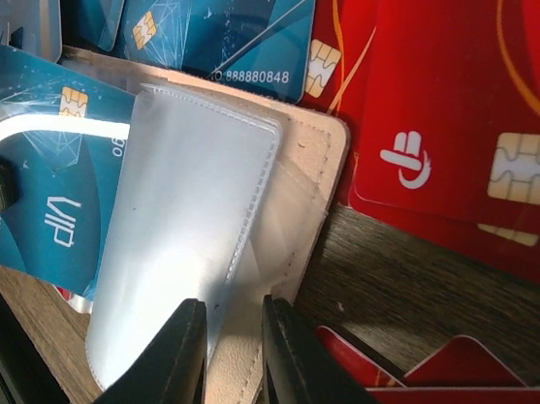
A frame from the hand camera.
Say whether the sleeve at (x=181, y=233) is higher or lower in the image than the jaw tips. higher
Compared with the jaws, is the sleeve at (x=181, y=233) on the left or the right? left
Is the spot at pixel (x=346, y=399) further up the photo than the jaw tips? no
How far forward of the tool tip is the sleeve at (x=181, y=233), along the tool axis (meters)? 0.016
